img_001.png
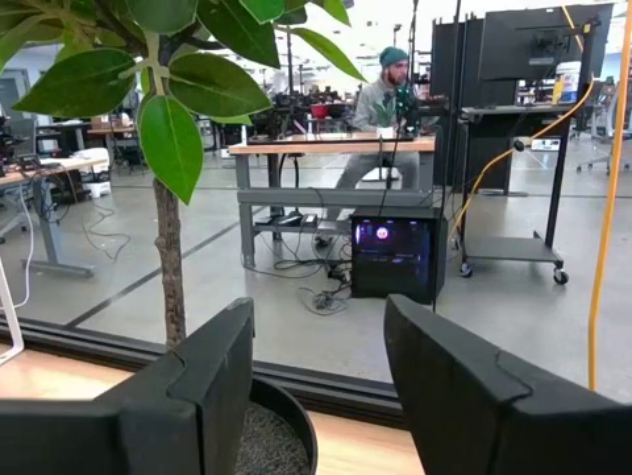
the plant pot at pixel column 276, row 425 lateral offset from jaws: 0.010 meters left
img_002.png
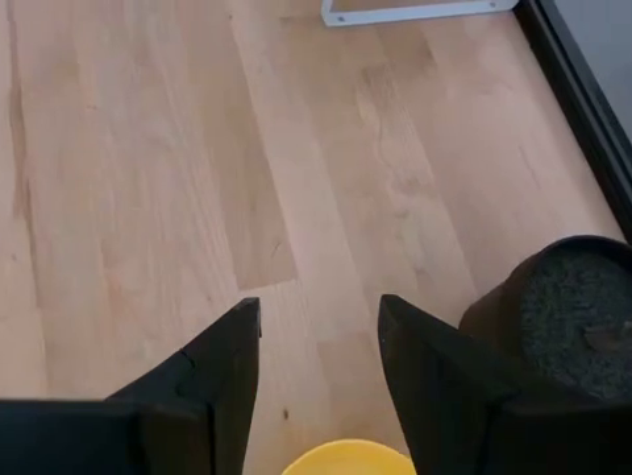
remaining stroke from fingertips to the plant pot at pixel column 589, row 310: 0.131 meters
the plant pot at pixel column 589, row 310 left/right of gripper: Right
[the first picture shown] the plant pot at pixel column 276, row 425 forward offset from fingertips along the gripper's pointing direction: 0.091 meters
